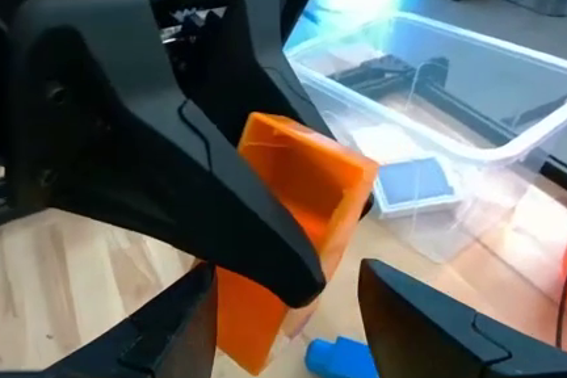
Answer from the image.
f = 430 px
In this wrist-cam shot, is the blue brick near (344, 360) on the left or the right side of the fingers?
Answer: The blue brick near (344, 360)? right.
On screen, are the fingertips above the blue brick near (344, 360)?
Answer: Yes.
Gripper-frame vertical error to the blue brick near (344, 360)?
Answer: You'd move 0.166 m down.
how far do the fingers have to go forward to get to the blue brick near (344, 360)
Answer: 0.172 m in the pointing direction.
